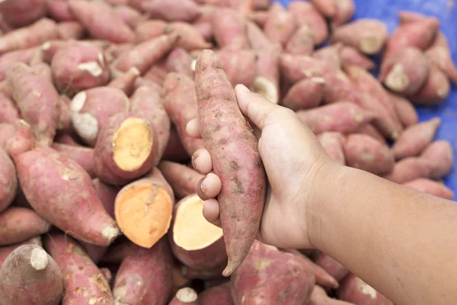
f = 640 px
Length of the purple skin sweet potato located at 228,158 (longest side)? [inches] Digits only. 7.7
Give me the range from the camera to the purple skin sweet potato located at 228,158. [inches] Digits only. 23.1
